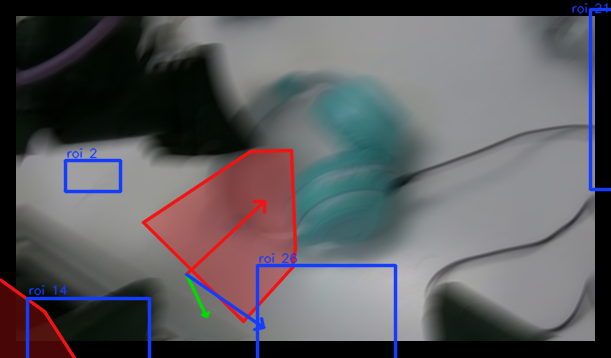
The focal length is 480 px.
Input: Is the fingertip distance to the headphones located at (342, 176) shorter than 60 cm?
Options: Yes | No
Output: Yes
